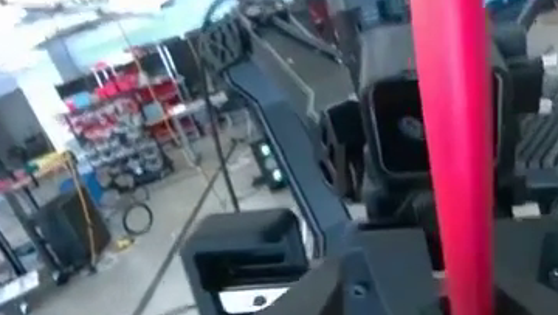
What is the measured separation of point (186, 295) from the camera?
3.127m

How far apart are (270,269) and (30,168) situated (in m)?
4.509

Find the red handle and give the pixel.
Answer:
[454,141]

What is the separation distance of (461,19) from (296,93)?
331 mm

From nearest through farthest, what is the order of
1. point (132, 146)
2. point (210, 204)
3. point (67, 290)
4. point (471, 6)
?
point (471, 6), point (67, 290), point (210, 204), point (132, 146)

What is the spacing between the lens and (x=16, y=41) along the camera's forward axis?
5059mm

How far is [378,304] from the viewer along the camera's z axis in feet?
0.520

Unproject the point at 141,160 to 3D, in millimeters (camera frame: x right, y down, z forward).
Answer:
(-1345, 42, 5360)

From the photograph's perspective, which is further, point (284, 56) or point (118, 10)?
point (118, 10)

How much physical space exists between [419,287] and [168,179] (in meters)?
5.618

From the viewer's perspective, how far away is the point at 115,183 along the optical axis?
17.481 ft

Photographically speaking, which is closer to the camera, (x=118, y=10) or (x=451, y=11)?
(x=451, y=11)

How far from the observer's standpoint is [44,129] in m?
5.154

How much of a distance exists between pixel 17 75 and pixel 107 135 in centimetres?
90.4

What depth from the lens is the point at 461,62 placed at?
6.3 centimetres

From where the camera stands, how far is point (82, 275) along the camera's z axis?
427.0cm

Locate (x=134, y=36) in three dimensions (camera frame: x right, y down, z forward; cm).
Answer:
(-135.8, -115.4, 522.2)

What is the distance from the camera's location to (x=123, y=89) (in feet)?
17.255
